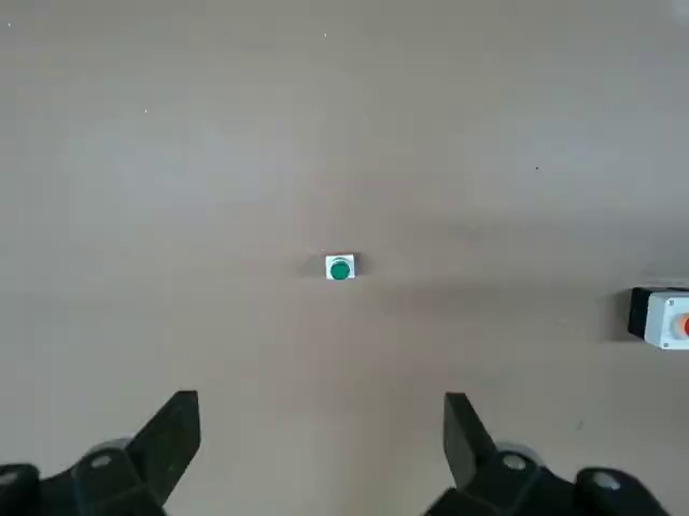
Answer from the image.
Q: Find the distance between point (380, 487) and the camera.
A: 65 centimeters
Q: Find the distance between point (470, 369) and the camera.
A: 62 centimeters
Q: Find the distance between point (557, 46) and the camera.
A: 54 centimeters
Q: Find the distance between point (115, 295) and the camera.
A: 59 centimeters
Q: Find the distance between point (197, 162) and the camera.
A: 56 centimeters
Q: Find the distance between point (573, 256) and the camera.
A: 59 centimeters
